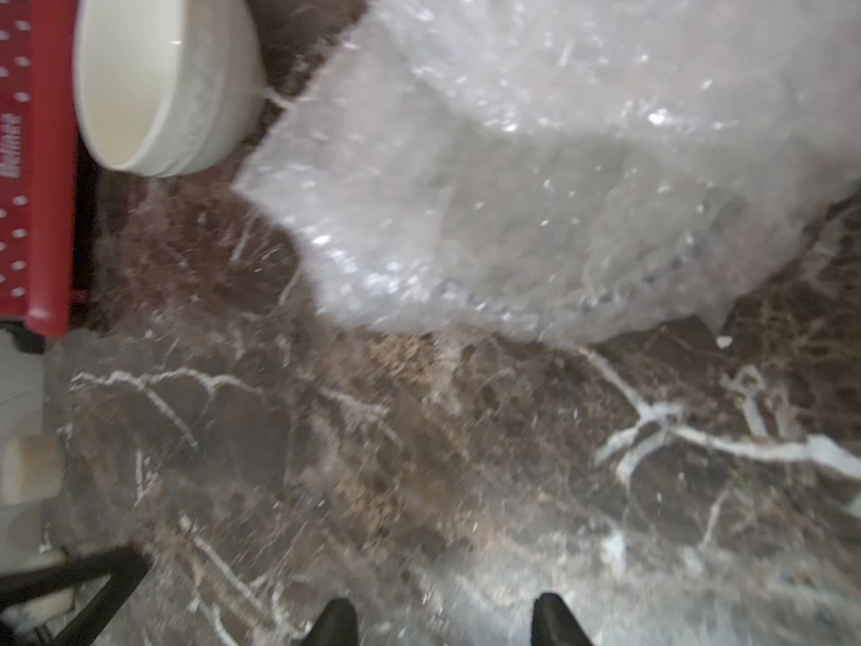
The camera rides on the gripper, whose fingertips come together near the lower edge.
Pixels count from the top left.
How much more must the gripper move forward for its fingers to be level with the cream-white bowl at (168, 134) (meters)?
I'd say 0.17m.
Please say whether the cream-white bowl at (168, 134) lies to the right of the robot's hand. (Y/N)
N
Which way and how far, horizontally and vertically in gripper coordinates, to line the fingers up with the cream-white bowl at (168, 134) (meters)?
It's 0.13m to the left and 0.08m up in the gripper's frame.
